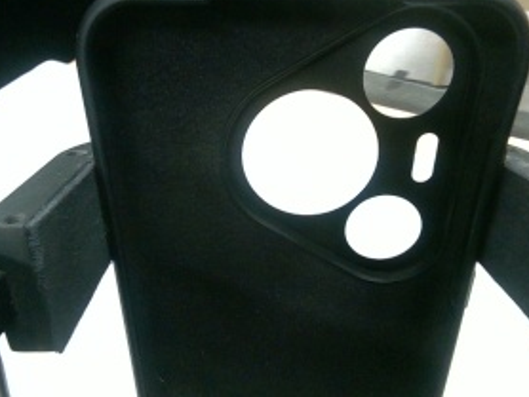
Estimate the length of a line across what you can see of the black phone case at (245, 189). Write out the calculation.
Real size ~ 8.1 cm
Opposite edges: (101, 189), (491, 189)
Size in pixels = 491 - 101 = 390 px
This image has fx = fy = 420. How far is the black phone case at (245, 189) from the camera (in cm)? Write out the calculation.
Depth = focal length * real size / size in pixels = 420 * 8.1 / 390 = 8.7 cm
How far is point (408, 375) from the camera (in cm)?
9.9
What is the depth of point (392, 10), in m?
0.073
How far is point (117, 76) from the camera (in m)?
0.078
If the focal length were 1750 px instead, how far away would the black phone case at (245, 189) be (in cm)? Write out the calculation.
Depth = focal length * real size / size in pixels = 1750 * 8.1 / 390 = 36.3 cm
